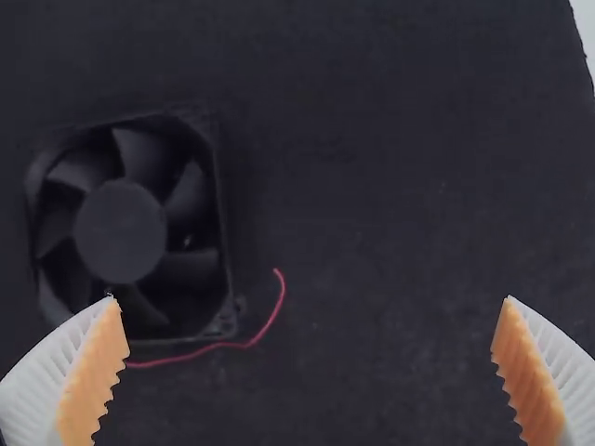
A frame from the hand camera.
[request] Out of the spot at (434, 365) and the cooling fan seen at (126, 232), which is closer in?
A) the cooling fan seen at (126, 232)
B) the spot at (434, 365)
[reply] A
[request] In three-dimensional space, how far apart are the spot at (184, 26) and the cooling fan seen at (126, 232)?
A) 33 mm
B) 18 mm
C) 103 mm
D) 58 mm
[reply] C
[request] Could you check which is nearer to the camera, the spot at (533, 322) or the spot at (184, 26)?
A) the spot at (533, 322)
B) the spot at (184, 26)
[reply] A
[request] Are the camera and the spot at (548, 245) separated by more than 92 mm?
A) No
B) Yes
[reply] B
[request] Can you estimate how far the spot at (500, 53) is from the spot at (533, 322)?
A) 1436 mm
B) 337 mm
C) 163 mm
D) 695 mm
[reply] C
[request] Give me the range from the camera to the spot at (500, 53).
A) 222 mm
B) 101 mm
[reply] A
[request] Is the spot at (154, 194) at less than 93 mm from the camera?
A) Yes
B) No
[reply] B
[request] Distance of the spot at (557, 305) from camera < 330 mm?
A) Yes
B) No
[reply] A
